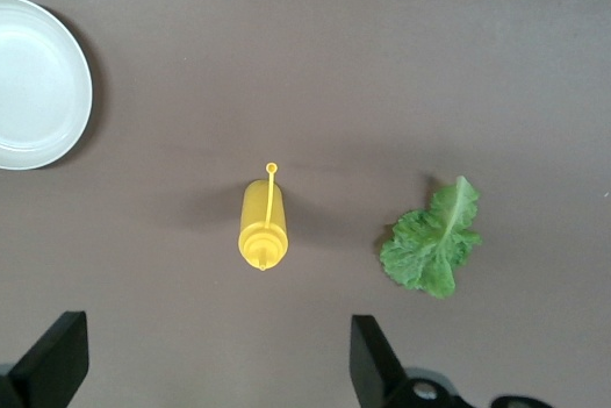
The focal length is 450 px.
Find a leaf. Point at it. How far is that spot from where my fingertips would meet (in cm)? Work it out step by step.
Where the fingertips would meet: pixel (223, 324), depth ≈ 16.4 cm
Leaf: pixel (431, 241), depth ≈ 55.9 cm
Ahead = object depth − fingertip depth = 55.9 − 16.4 = 39.5 cm
Right of the fingertips ≈ 23.4 cm
Down from the fingertips ≈ 4.0 cm
Distance = √(ahead² + right² + down²) = √(39.5² + 23.4² + 4.0²) = 46.1 cm
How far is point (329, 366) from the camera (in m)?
0.64
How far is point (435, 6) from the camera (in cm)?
50.6
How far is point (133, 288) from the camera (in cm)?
60.6
